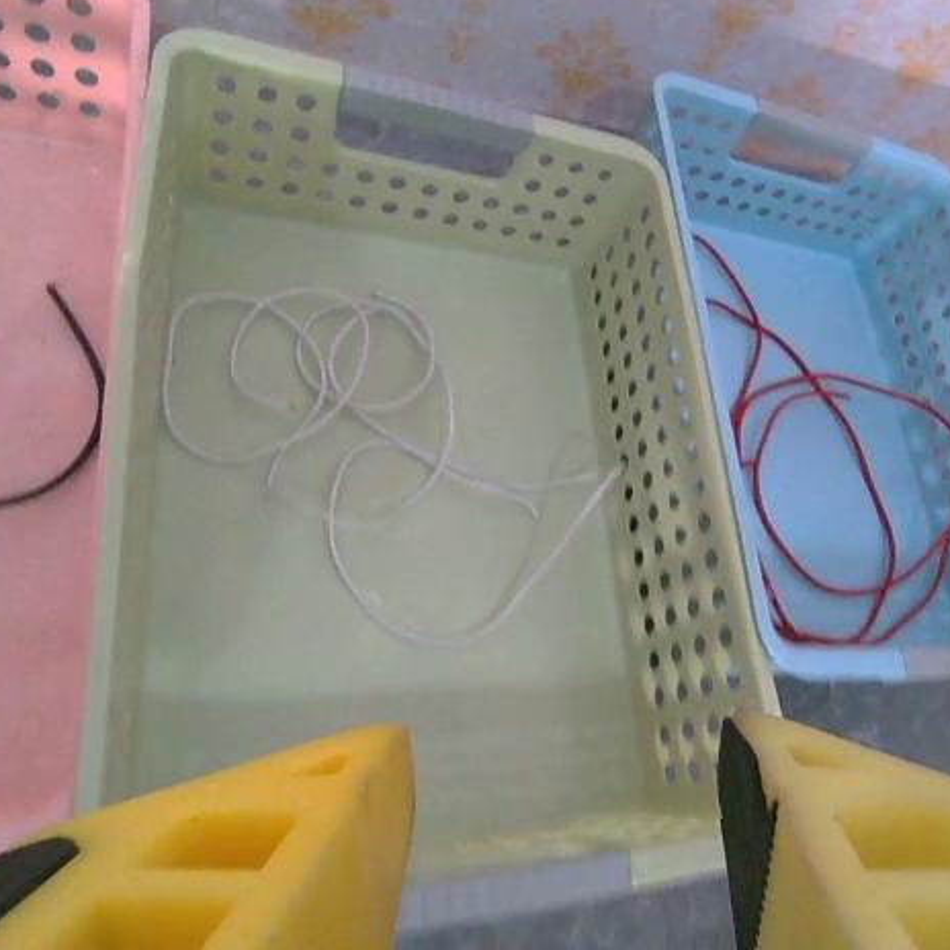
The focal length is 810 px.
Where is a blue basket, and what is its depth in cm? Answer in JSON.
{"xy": [858, 258], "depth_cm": 52.5}
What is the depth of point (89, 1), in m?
0.289
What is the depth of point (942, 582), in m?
0.445
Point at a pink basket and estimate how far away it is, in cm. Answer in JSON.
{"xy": [29, 60], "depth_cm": 30.5}
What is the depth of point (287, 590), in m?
0.302
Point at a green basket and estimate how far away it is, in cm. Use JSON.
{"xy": [568, 733], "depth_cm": 32.6}
